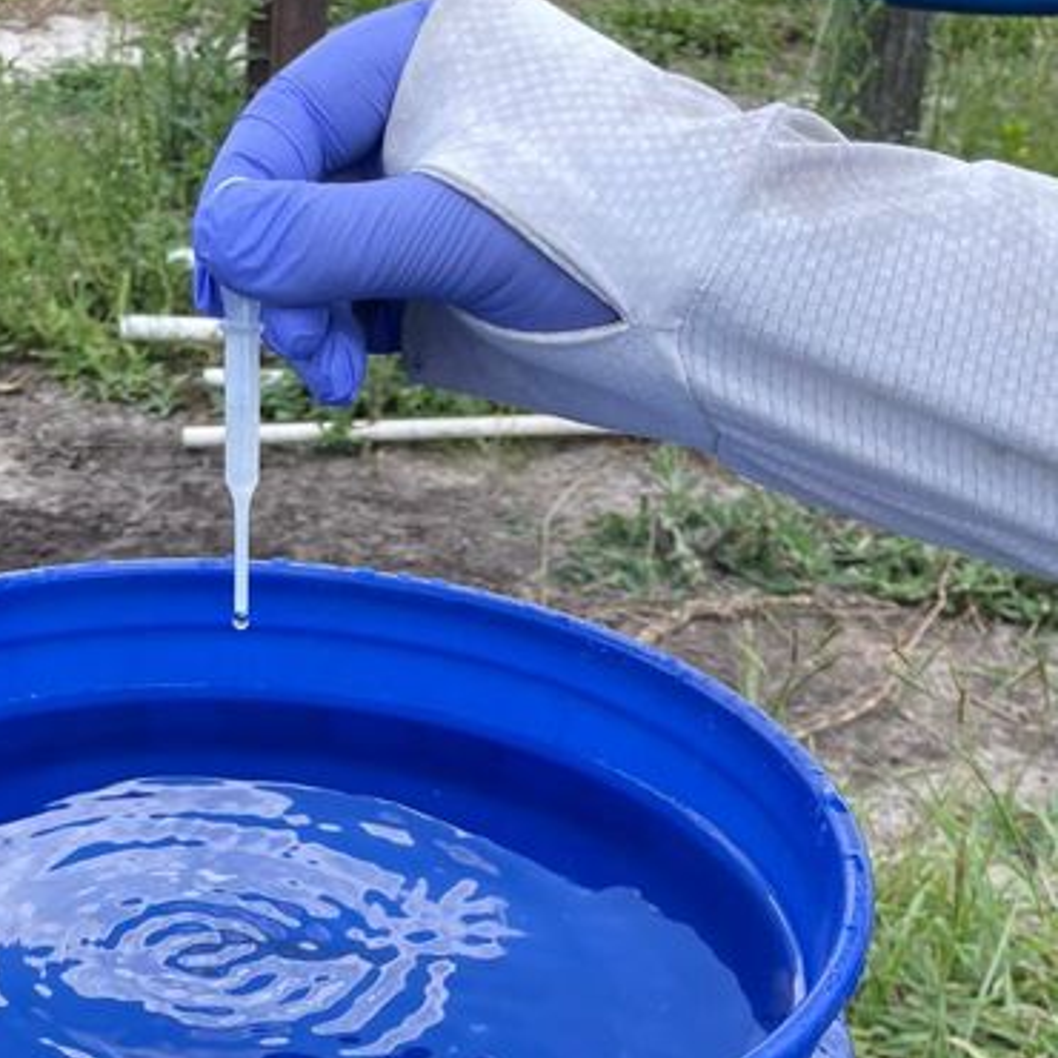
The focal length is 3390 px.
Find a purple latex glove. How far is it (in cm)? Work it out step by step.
Position in the image: (358, 221)
Edge pixels: (241, 115), (579, 330)
Apparent span = √((579 - 241)² + (330 - 115)²) = 401 px
Physical span ≈ 11.2 cm
Depth = focal length × physical span / apparent span = 3390 × 11.2 / 401 = 94.7 cm
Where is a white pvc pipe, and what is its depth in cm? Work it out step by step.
Position in the image: (404, 427)
Edge pixels: (181, 433), (610, 433)
Apparent span = 610 - 181 = 429 px
Physical span ≈ 22.6 cm
Depth = focal length × physical span / apparent span = 3390 × 22.6 / 429 = 178.6 cm
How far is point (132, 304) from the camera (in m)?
1.94
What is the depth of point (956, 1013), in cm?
127.3
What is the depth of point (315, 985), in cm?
95.8
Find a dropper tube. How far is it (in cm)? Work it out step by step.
Position in the image: (241, 436)
Edge pixels: (241, 295), (241, 627)
Apparent span = 627 - 295 = 332 px
Physical span ≈ 9.8 cm
Depth = focal length × physical span / apparent span = 3390 × 9.8 / 332 = 100.1 cm
